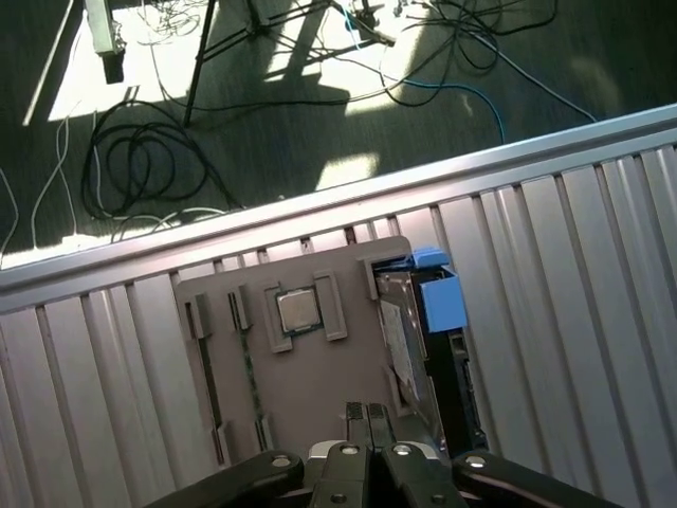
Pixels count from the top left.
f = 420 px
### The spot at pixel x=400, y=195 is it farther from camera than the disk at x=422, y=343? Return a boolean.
True

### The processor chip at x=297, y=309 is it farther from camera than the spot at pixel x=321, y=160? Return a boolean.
False

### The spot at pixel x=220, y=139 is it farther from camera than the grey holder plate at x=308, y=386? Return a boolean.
True

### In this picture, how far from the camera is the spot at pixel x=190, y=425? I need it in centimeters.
36.5 cm.

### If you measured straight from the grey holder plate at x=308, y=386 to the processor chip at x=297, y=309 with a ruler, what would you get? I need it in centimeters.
6.8 cm.

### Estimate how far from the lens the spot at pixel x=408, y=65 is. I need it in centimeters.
123.9 cm.

